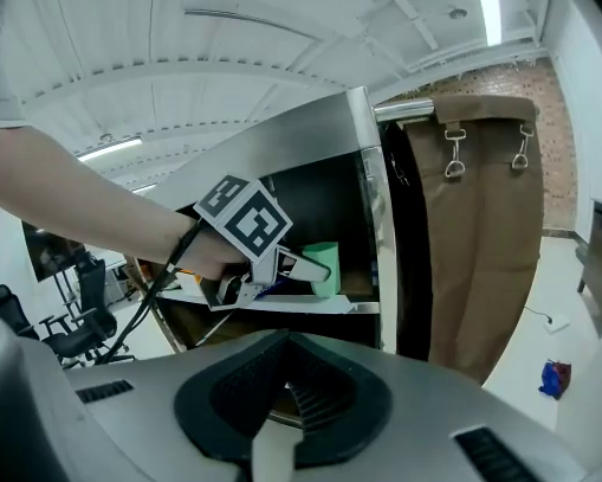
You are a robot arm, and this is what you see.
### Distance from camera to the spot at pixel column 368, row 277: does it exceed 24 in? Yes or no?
no

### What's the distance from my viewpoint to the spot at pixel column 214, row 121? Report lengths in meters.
It's roughly 2.955 m from the lens.

